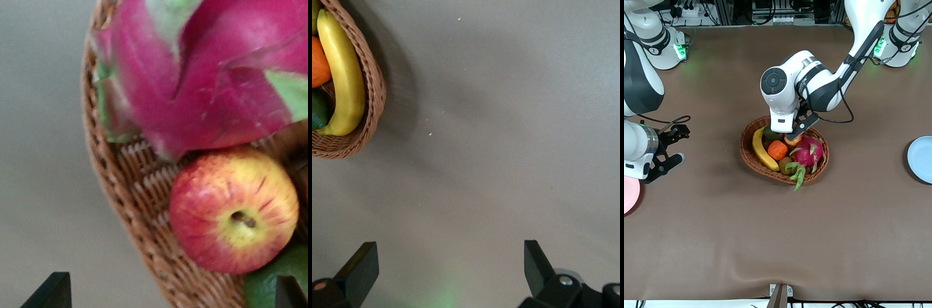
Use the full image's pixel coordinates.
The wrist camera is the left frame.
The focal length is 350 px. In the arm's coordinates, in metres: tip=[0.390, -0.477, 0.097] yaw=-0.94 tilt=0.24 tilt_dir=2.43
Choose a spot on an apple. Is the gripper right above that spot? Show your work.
Apple: pixel (233, 210)
Spot straight below the gripper: (211, 231)
Gap right in the picture ~ 0.026 m
Gap up in the picture ~ 0.037 m
Picture right, in the arm's axes = (cos(yaw), sin(yaw)) = (cos(-0.94), sin(-0.94)) = (0.590, -0.808)
Picture up, in the arm's axes = (-sin(yaw), cos(yaw)) = (0.808, 0.590)
Move = gap right * picture right + gap up * picture up = 0.026 * (0.590, -0.808) + 0.037 * (0.808, 0.590) = (0.045, 0.001) m
Goal = tip + move = (0.390, -0.477) + (0.045, 0.001) = (0.435, -0.476) m
Distance to move = sqrt(0.045**2 + 0.001**2) = 0.045 m
Lined up (within 0.02 m)? 0.045 >= 0.02, so no
